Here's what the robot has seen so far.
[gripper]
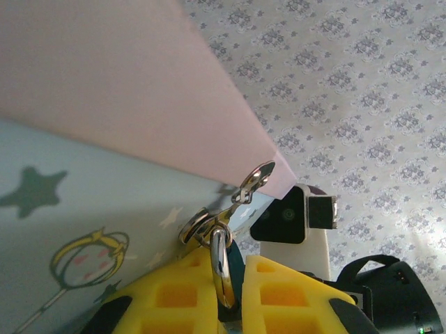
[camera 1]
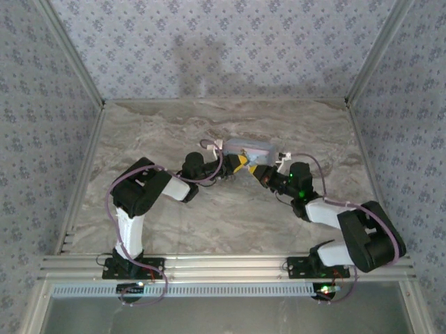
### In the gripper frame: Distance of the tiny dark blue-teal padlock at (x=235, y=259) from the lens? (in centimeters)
8.5 centimetres.

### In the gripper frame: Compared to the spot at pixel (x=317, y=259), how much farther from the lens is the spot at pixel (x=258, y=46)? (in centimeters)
41.4 centimetres.

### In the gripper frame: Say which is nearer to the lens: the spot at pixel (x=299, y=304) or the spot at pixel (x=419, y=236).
The spot at pixel (x=299, y=304).

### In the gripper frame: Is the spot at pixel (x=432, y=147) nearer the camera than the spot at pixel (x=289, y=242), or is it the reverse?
The spot at pixel (x=289, y=242).

